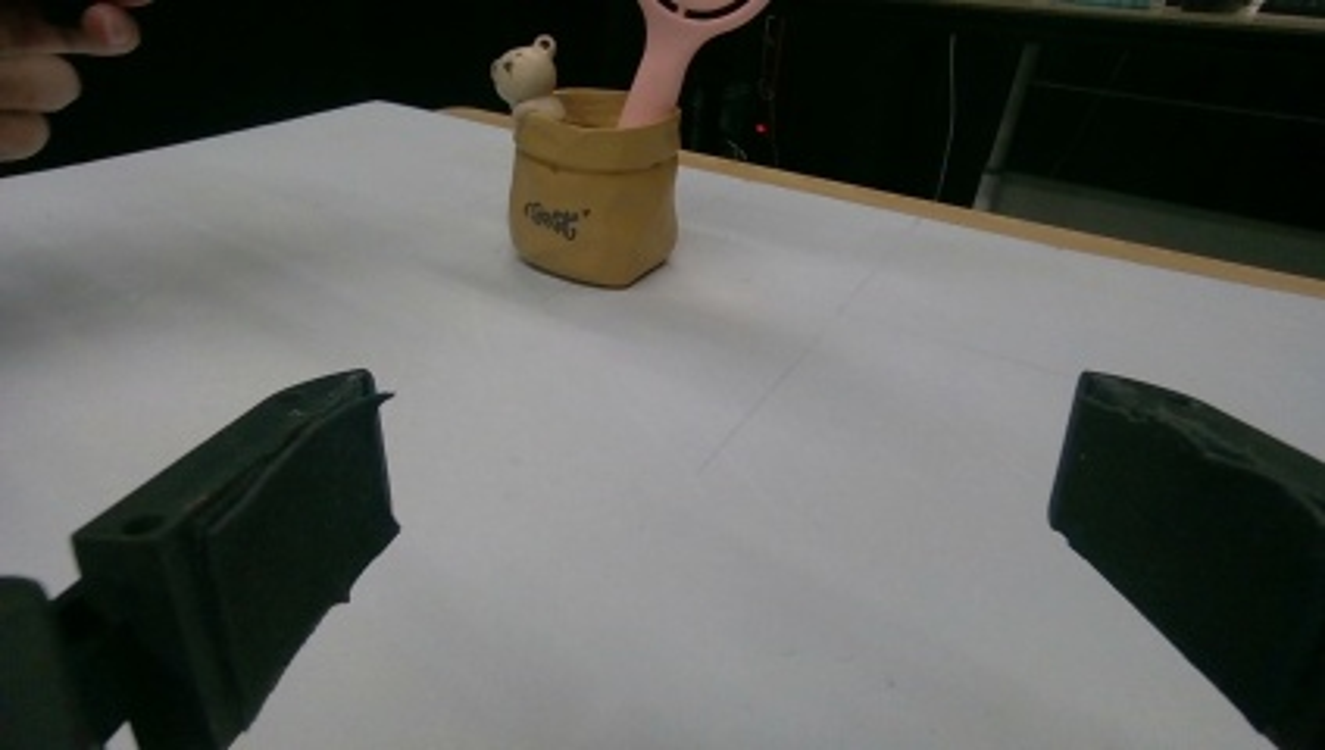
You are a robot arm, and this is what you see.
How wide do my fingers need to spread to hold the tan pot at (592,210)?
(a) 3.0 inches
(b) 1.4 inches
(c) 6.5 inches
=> (a) 3.0 inches
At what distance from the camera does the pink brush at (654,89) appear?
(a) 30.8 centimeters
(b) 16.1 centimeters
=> (a) 30.8 centimeters
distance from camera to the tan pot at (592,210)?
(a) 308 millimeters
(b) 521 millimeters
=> (a) 308 millimeters
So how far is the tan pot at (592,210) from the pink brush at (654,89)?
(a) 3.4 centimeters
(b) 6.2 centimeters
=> (b) 6.2 centimeters
